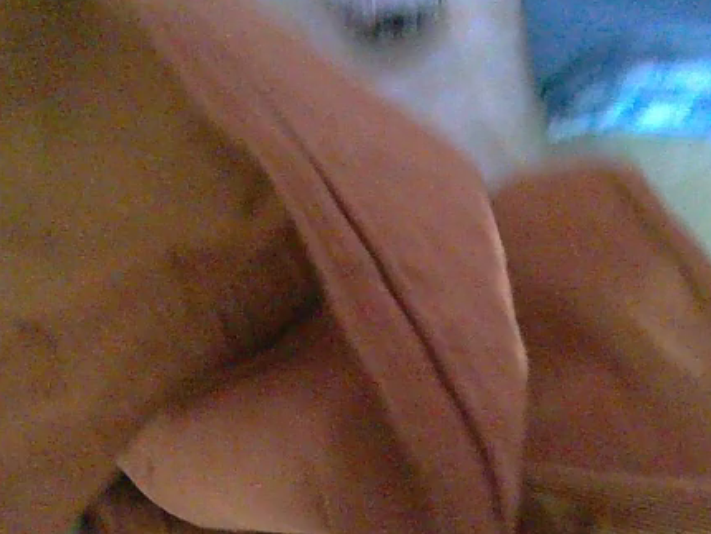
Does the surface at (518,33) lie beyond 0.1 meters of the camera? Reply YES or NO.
YES

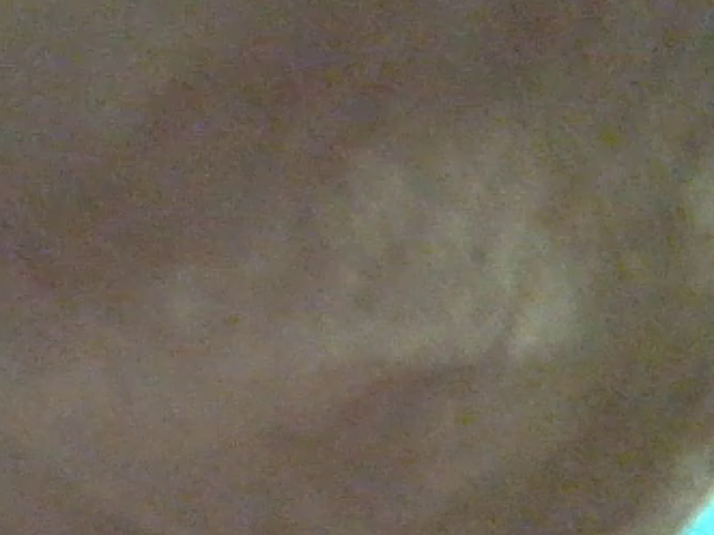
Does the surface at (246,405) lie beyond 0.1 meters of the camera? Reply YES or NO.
YES

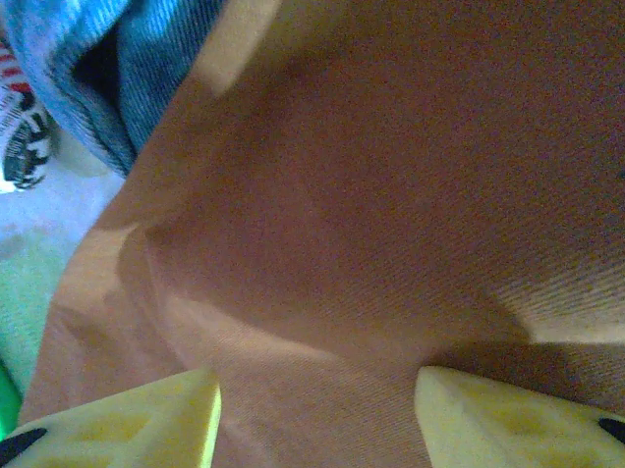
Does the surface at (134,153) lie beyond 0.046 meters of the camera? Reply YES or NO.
YES

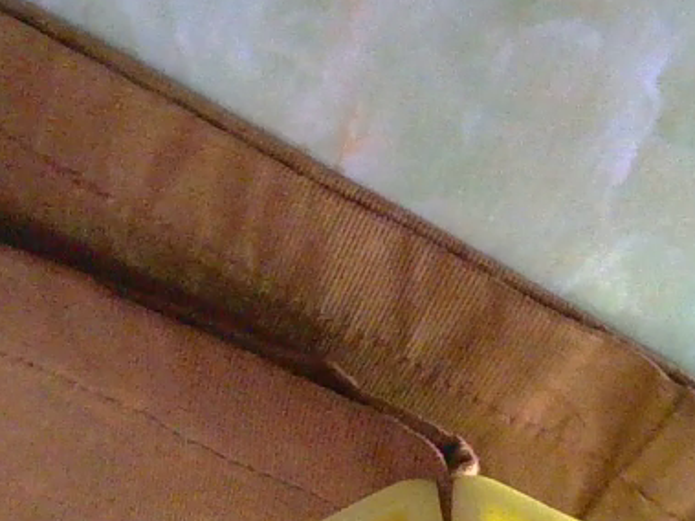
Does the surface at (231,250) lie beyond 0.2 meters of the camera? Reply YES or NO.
NO

